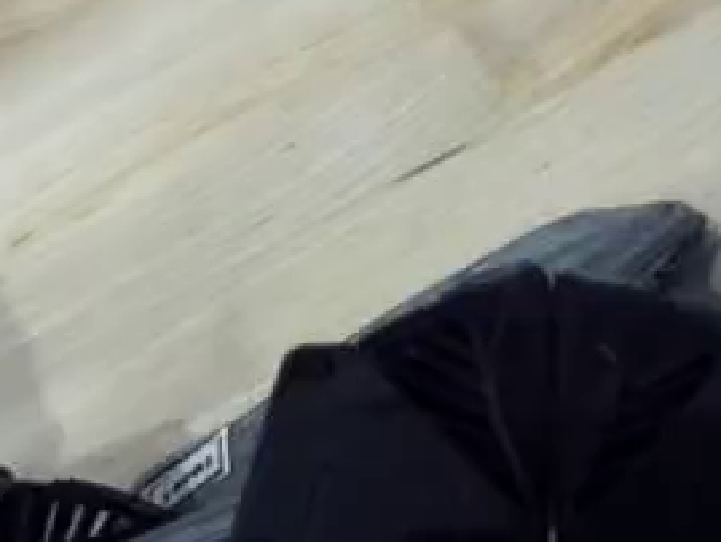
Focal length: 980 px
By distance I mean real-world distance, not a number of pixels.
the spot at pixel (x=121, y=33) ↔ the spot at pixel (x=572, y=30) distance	19.0 cm.
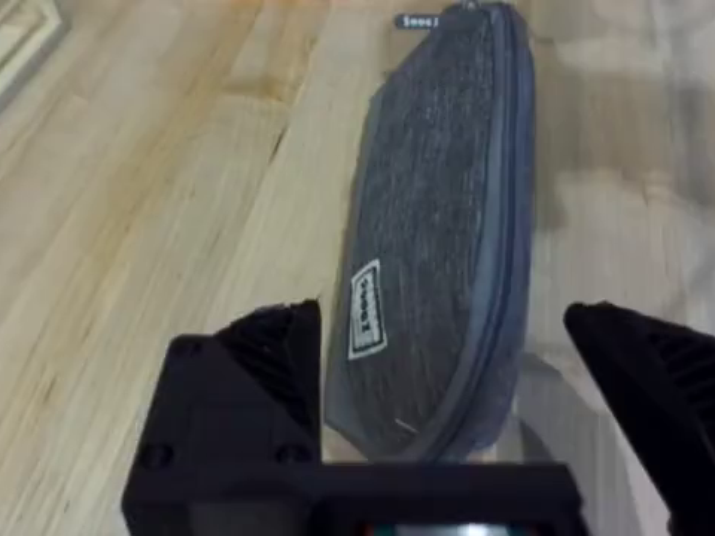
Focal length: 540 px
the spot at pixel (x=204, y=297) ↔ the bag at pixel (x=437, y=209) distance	12.4 cm.
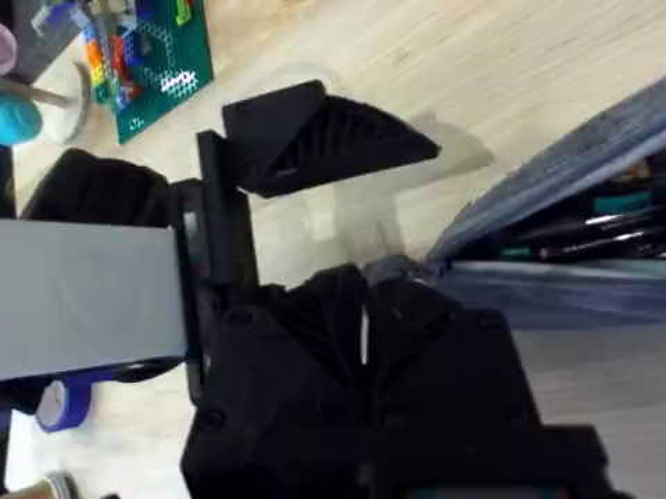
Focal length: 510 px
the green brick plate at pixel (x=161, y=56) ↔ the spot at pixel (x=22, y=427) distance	51.7 cm.
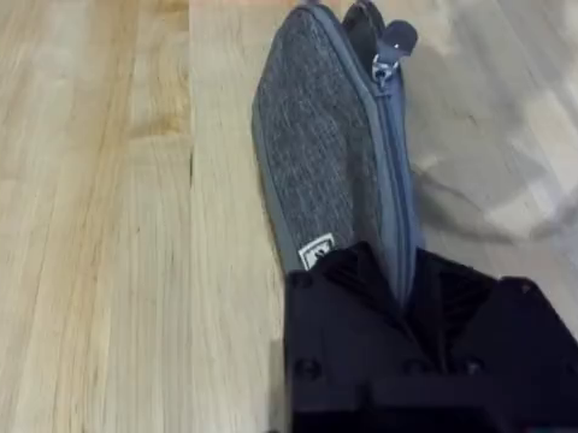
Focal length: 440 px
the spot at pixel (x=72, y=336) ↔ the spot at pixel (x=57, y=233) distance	7.1 cm.
